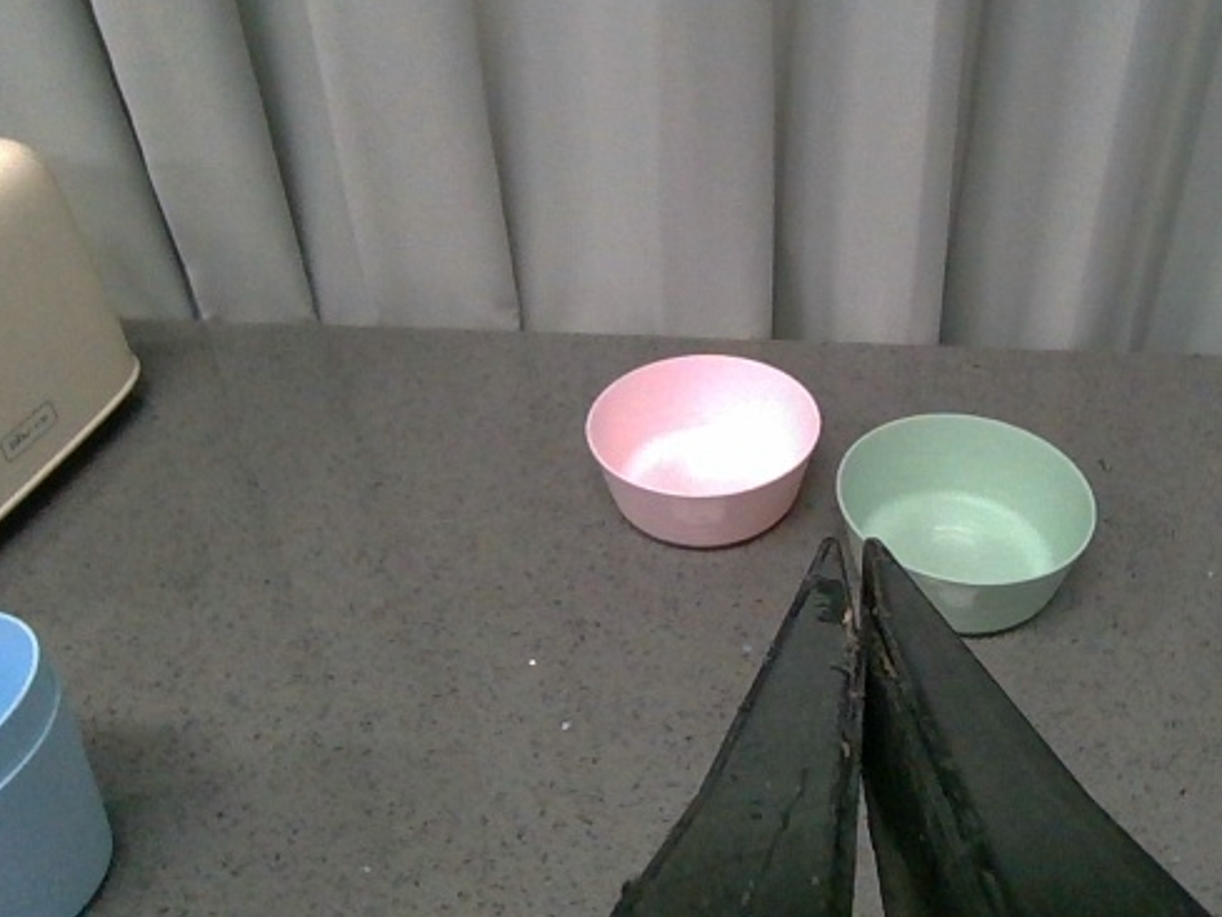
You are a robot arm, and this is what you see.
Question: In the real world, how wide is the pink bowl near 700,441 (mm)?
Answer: 114 millimetres

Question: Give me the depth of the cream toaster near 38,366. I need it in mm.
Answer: 526 millimetres

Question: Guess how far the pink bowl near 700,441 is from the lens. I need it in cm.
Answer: 57 centimetres

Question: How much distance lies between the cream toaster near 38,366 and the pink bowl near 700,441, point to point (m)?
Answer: 0.36 metres

